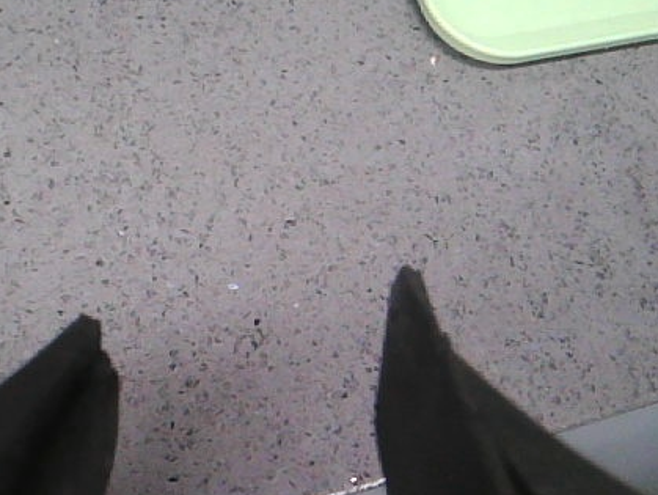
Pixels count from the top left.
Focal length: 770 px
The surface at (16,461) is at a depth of 0.079 m.
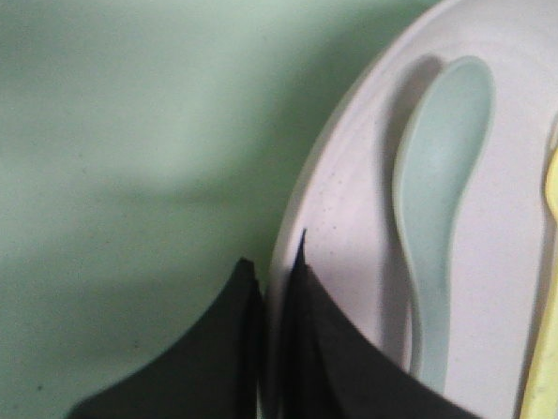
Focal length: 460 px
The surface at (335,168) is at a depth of 0.149 m.
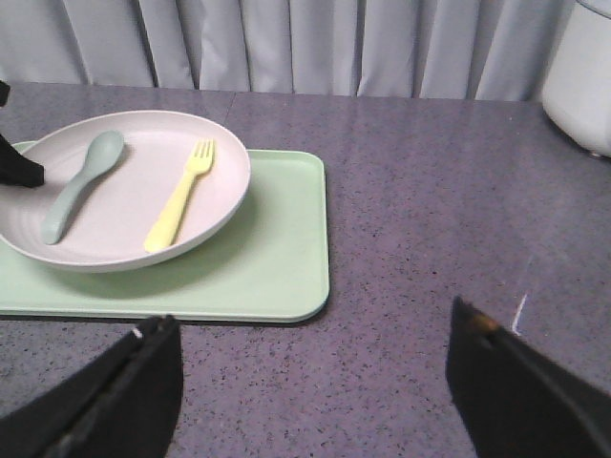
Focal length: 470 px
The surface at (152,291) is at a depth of 0.388 m.
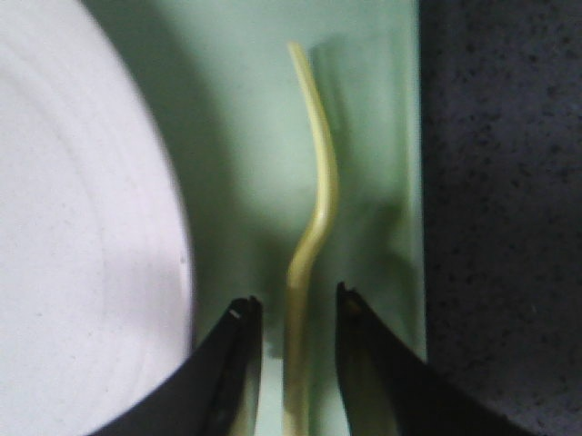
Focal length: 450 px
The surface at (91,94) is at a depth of 0.124 m.
